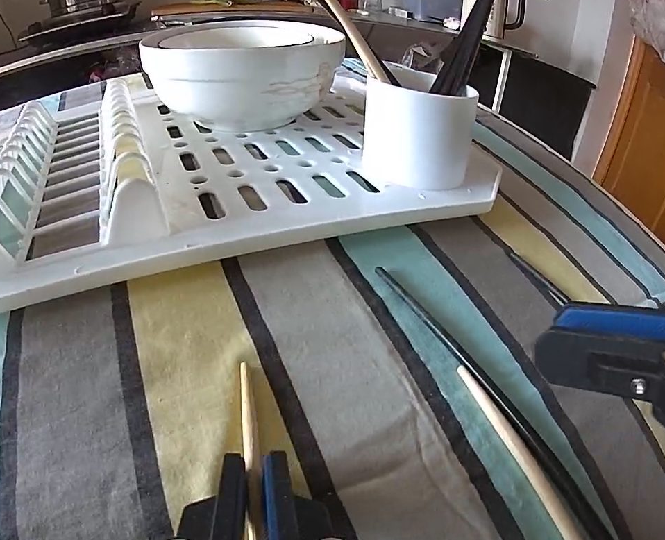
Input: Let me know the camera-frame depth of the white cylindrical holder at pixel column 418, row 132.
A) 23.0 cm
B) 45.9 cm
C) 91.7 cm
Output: A
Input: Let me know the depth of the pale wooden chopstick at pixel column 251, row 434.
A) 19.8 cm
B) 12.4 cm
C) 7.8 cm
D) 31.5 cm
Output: B
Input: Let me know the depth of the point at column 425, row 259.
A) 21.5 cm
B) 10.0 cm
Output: A
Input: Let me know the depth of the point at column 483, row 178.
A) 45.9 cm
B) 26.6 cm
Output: B
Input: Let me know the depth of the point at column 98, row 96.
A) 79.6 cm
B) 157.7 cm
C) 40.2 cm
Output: C
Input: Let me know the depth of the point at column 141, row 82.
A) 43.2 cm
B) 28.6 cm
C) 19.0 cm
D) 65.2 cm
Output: A
